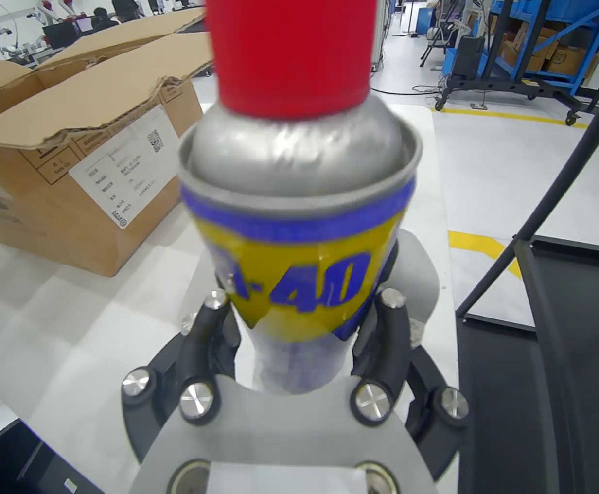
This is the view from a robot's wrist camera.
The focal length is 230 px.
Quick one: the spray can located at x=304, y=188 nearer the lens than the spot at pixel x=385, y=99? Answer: Yes
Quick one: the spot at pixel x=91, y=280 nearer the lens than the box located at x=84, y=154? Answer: No
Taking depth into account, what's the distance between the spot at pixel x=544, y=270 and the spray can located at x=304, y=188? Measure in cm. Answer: 58.8
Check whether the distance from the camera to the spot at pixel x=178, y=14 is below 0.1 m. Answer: No
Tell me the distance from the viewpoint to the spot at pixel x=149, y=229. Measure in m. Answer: 0.267
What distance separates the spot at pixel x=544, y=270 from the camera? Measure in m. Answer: 0.410
